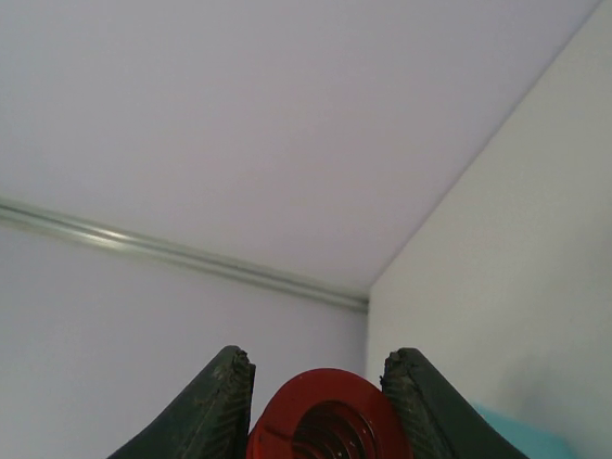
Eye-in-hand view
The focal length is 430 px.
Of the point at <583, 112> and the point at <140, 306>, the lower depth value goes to the point at <583, 112>.
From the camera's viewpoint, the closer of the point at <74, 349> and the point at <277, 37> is the point at <277, 37>.
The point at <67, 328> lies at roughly 27.7 in from the camera.
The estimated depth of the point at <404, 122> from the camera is 20.0 in.
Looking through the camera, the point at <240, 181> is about 25.5 in away.
